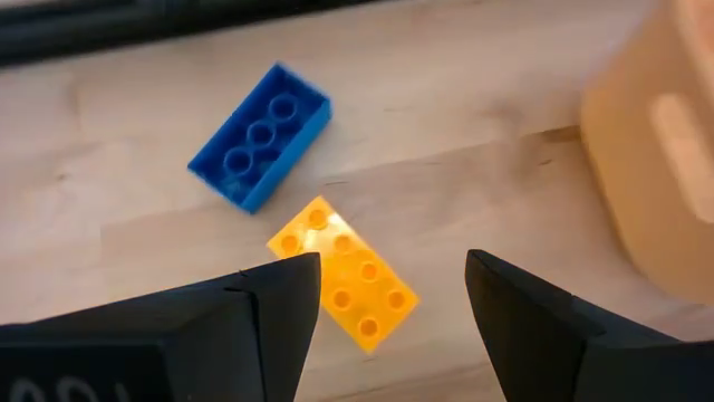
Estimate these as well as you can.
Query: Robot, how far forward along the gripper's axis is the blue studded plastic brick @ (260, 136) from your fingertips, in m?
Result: 0.075 metres.
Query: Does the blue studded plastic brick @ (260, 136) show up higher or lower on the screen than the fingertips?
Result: Higher.
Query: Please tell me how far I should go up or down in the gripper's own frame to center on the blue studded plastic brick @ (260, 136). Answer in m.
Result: Up: 0.027 metres.
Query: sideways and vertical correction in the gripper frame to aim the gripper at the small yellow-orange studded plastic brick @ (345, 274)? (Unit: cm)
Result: Left: 1.7 centimetres, down: 2.5 centimetres.
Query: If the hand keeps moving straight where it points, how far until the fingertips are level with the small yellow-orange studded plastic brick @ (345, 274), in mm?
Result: 39 millimetres.
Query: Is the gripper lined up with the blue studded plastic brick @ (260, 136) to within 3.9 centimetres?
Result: No.
